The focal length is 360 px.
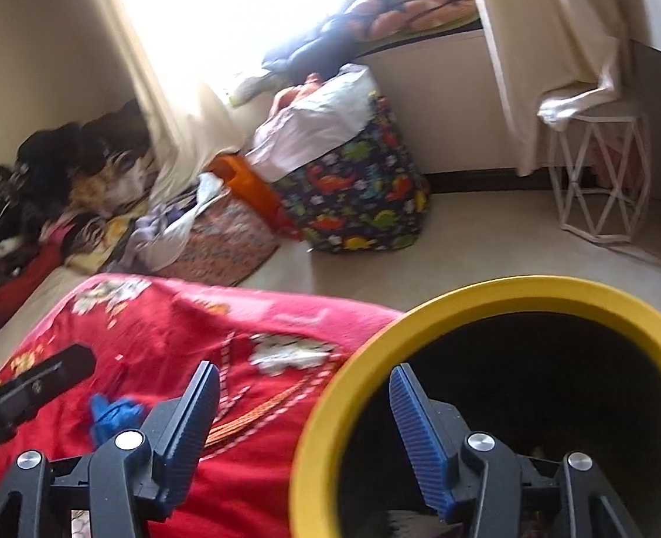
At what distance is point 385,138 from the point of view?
1.116 m

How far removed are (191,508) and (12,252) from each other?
173.5cm

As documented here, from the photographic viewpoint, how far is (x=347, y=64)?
45.21 inches

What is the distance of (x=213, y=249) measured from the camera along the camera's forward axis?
1.402 m

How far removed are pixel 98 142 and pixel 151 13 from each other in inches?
28.66

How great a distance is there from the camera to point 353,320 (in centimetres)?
34.4

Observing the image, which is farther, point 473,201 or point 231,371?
point 473,201

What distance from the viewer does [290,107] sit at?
3.413 ft

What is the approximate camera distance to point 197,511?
7.92 inches

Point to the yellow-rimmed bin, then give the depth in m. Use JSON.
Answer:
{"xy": [572, 288], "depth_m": 0.225}

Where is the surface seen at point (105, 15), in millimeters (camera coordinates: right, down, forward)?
(-1128, -1338, 1232)

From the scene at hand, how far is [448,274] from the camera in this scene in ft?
3.552

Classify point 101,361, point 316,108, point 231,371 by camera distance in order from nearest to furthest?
point 231,371 < point 101,361 < point 316,108

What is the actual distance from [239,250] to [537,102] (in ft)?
4.136

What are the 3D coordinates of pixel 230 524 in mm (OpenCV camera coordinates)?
(-66, 175, 193)

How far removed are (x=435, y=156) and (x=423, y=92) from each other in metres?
0.267

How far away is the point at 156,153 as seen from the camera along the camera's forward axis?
64.62 inches

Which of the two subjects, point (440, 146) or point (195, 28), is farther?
point (195, 28)
